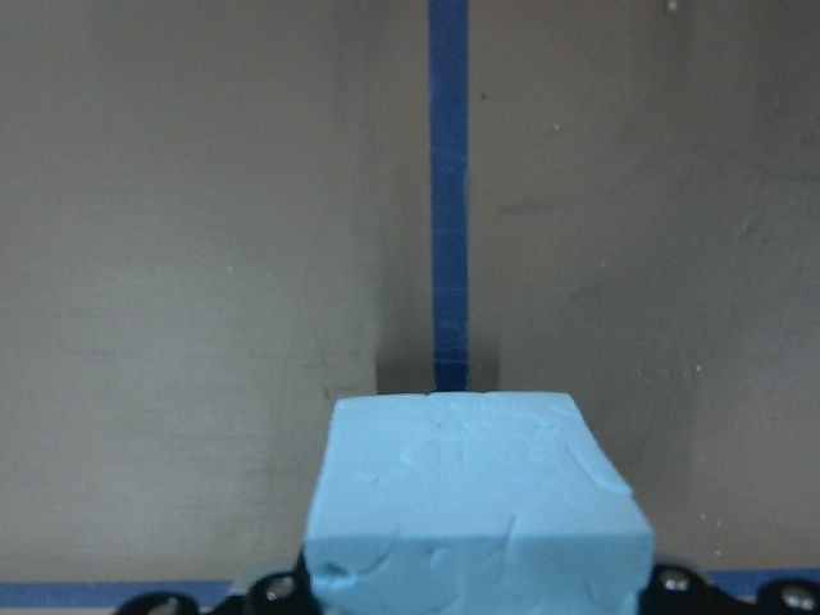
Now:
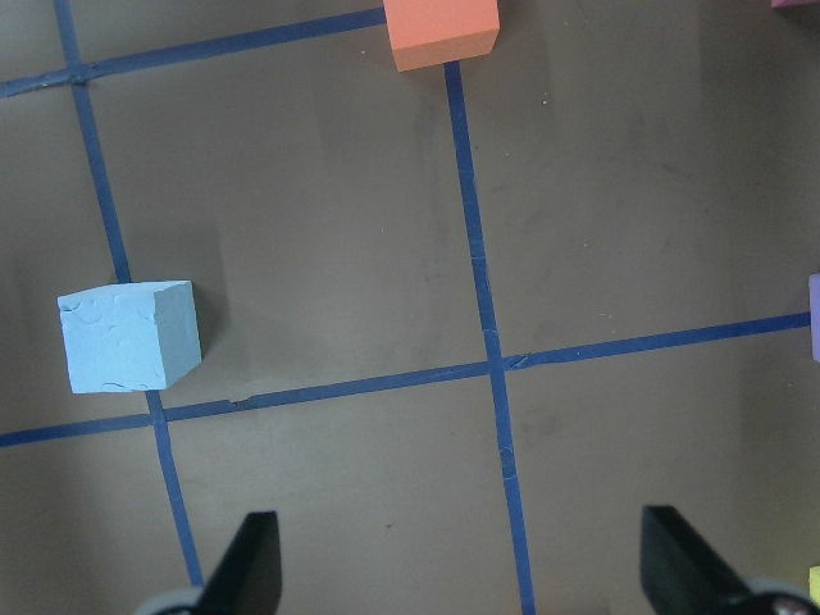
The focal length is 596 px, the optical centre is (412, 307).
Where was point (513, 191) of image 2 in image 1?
[556, 220]
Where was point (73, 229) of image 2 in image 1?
out of view
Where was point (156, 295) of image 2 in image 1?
out of view
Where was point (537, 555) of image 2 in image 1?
out of view
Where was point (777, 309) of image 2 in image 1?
out of view
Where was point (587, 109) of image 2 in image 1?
[772, 45]
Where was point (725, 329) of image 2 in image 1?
out of view
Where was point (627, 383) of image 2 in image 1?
out of view
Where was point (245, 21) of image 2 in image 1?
out of view
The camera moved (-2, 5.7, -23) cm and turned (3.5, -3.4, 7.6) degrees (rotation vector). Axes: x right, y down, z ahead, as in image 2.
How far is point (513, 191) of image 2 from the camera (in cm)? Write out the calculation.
Match in image 1: (556, 220)
Lens distortion: small
With the camera's turn undone = (556, 220) rotated by (-3.5, 3.4, -7.6) degrees = (582, 235)
Disparity in x = 582 - 513 = 69 px
Pixels from centre = 582 - 412 = 170 px
Depth = (focal length * move right - pixels from centre * move ahead) / disparity = (596 * (-2) - 170 * (-23)) / 69 = (-1192 - (-3910)) / 69 = 2718 / 69 = 39.4 cm
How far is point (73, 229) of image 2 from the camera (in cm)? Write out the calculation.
Match in image 1: out of view, so can't triangulate
Depth by eye: about 40.6 cm
